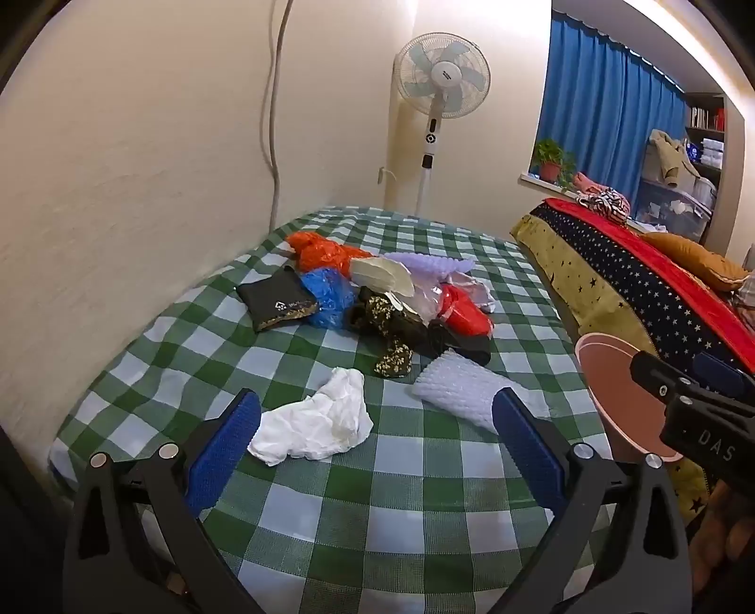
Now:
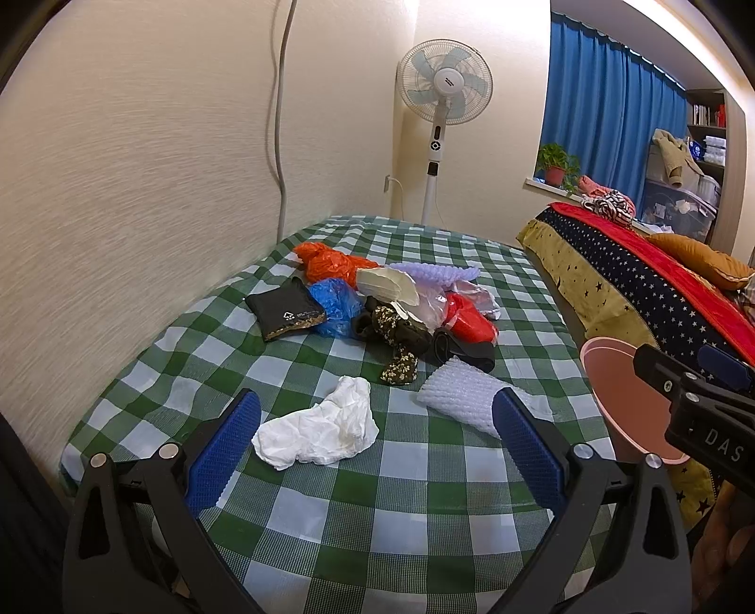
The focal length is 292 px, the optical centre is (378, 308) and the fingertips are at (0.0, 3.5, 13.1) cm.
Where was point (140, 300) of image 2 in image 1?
[129, 289]
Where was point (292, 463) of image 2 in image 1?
[284, 458]
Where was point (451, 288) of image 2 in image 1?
[447, 280]
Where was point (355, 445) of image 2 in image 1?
[349, 439]
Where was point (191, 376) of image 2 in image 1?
[181, 368]
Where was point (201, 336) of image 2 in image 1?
[191, 326]
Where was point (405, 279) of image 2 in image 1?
[400, 270]
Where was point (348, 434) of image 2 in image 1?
[341, 428]
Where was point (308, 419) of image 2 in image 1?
[300, 412]
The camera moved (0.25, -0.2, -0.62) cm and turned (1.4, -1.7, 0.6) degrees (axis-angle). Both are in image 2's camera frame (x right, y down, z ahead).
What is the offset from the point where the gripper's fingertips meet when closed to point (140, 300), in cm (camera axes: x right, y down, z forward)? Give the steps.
Match in image 1: (129, 289)
Lens distortion: too large to triangulate
Estimated depth ≈ 21.2 cm
Right of the camera ≈ -23.0 cm
Down from the camera ≈ -0.8 cm
From the fingertips = (right, down, depth) − fingertips = (-23.0, -0.8, 21.2) − (0.0, 3.5, 13.1) = (-23.0, -4.3, 8.1) cm
Between the fingers? no
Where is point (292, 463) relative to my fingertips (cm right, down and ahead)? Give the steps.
Match in image 1: (284, 458)
Lens distortion: too large to triangulate
Estimated depth ≈ 16.1 cm
Right of the camera ≈ -5.4 cm
Down from the camera ≈ 9.8 cm
From the fingertips = (right, down, depth) − fingertips = (-5.4, 9.8, 16.1) − (0.0, 3.5, 13.1) = (-5.4, 6.3, 3.0) cm
Between the fingers? no
